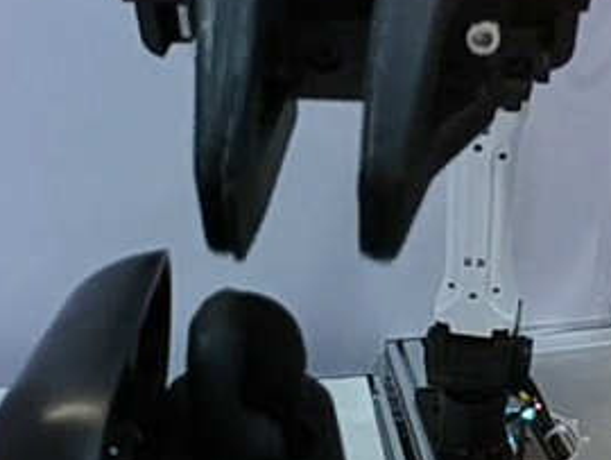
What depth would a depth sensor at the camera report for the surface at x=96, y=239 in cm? 80.3 cm
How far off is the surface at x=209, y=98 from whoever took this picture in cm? 9.9 cm
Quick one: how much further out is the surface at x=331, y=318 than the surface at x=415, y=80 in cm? 75.1 cm
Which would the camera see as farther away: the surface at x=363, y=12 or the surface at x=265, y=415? the surface at x=363, y=12
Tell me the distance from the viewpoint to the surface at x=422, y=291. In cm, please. 84.6 cm
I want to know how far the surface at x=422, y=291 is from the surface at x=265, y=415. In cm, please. 76.6 cm
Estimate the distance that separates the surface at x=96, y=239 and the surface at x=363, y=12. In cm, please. 69.5 cm
